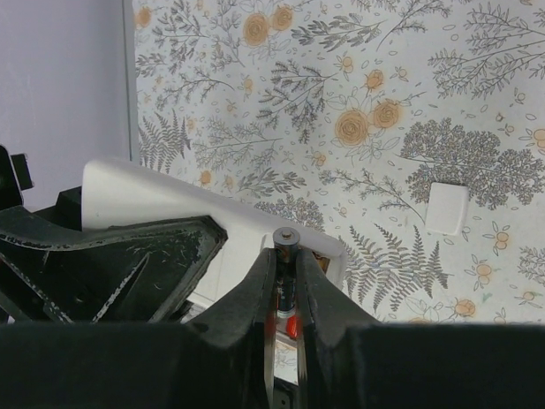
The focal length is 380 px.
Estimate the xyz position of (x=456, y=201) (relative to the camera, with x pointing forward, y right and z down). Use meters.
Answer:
(0.362, 0.178, -0.002)

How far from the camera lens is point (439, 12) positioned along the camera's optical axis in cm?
35.7

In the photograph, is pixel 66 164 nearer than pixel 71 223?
No

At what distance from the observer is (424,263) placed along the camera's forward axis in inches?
15.39

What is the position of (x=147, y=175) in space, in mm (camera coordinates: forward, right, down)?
(179, -58, -13)

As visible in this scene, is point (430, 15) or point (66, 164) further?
point (66, 164)

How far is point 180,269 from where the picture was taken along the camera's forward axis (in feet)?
0.55

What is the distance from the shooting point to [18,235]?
0.602 feet

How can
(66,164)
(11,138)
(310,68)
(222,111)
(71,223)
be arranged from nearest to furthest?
(71,223) < (310,68) < (222,111) < (11,138) < (66,164)

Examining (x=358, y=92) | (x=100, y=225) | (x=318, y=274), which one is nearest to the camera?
(x=318, y=274)

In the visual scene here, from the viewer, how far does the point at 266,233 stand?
0.517ft

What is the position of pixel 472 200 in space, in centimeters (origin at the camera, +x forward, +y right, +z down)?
(35.8, 19.2, -0.3)

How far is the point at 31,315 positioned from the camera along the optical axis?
0.19 m

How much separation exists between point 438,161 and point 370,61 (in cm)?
12.8

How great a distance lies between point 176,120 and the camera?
58.2 cm

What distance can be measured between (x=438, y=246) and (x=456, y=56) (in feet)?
0.60

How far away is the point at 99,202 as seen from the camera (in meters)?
0.19

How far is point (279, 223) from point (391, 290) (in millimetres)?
297

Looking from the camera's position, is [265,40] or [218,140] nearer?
[265,40]

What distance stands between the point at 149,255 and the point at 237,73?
0.39m

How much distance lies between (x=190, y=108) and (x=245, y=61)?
116mm

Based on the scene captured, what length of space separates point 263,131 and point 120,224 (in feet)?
1.07

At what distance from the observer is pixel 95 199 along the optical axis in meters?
0.19
